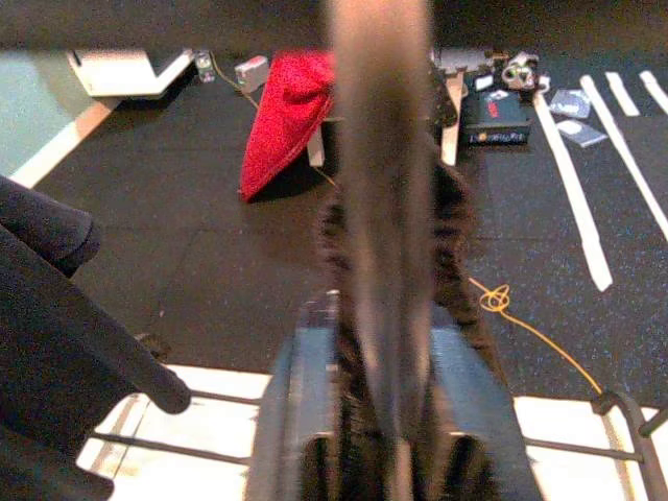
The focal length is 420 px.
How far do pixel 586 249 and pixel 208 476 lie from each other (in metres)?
1.04

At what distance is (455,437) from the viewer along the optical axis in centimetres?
6.2

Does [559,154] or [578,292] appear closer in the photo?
[578,292]

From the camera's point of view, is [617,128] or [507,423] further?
[617,128]

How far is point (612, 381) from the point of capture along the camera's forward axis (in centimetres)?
86.2

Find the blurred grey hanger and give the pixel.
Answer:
(378,157)

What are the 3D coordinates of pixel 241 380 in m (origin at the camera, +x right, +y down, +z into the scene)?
(-0.207, 0.307, 0.971)

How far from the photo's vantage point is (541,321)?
969 millimetres

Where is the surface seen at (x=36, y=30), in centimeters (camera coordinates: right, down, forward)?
(-4.6, -3.4, 6.7)

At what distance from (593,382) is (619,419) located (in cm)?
7.5

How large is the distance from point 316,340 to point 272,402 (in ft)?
0.04

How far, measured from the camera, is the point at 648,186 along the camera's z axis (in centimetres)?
123.9

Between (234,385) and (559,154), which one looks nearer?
(234,385)

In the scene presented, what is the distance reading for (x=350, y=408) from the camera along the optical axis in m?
0.07

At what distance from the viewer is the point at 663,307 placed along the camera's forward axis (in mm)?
961

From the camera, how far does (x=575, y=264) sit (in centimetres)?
106.6

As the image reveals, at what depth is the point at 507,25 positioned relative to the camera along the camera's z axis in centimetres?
6.4

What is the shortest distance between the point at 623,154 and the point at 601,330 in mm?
709
